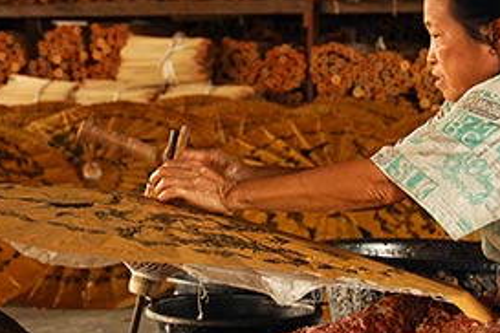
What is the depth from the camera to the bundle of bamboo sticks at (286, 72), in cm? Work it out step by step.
Edge pixels: (283, 44), (282, 93)
Physical span parallel to the image plane ~ 30.4 cm
Span in the image = sqrt((283 - 282)**2 + (93 - 44)**2) = 49 px
Focal length ~ 1320 px
Depth = focal length * physical span / span in the image = 1320 * 30.4 / 49 = 818.9 cm
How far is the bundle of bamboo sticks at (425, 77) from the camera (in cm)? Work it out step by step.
Edge pixels: (417, 55), (435, 111)
Physical span parallel to the image plane ~ 34.0 cm
Span in the image = sqrt((435 - 417)**2 + (111 - 55)**2) = 59 px
Depth = focal length * physical span / span in the image = 1320 * 34.0 / 59 = 760.7 cm
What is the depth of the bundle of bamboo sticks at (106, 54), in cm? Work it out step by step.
Edge pixels: (109, 23), (109, 79)
Physical span parallel to the image plane ~ 36.2 cm
Span in the image = 79 - 23 = 56 px
Depth = focal length * physical span / span in the image = 1320 * 36.2 / 56 = 853.3 cm
